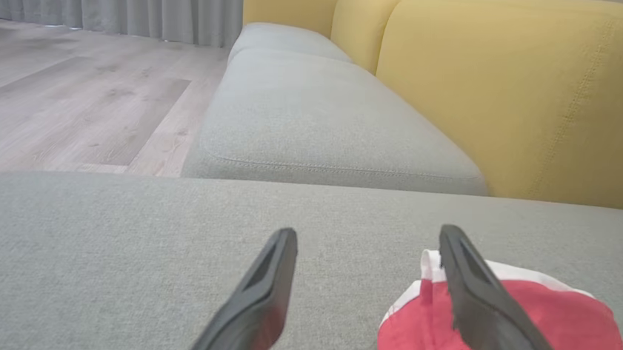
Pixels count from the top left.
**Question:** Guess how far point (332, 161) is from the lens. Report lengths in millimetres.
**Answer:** That's 618 mm.

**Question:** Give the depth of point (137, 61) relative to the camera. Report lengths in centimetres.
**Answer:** Estimated at 261.3 cm.

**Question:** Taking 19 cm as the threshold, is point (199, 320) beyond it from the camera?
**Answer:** yep

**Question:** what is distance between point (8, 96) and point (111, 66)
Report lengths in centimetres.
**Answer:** About 76.6 cm.

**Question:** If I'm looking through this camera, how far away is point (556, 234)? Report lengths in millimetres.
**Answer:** Depth: 386 mm.

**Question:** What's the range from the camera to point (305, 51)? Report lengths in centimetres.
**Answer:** Roughly 168.5 cm from the viewpoint.

